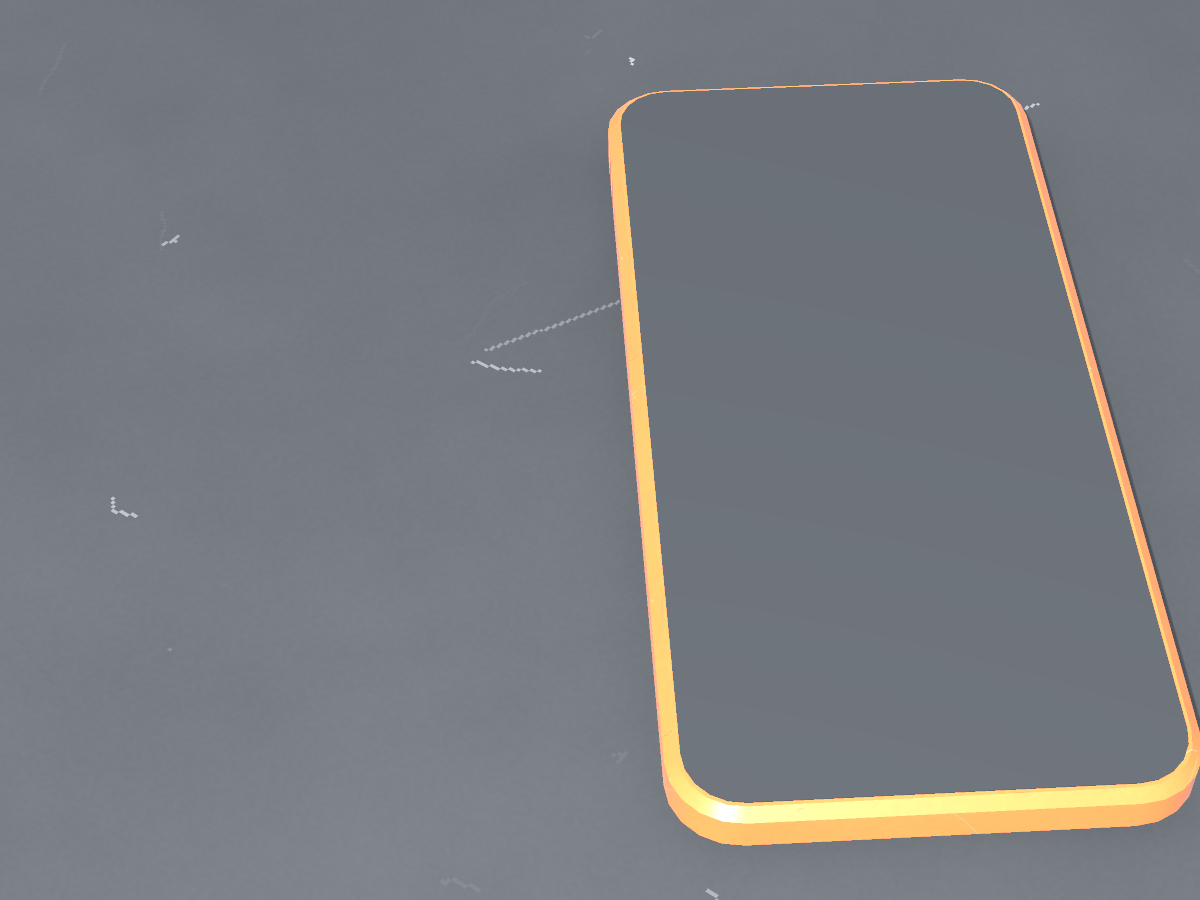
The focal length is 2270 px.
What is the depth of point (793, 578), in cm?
30.2
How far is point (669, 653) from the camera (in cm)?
29.4
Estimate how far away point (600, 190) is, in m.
0.366
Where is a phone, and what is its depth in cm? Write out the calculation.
Position in the image: (880, 477)
Edges: (637, 481), (1117, 439)
Span in the image = sqrt((1117 - 637)**2 + (481 - 439)**2) = 482 px
Physical span ~ 6.8 cm
Distance = focal length * physical span / span in the image = 2270 * 6.8 / 482 = 32.0 cm
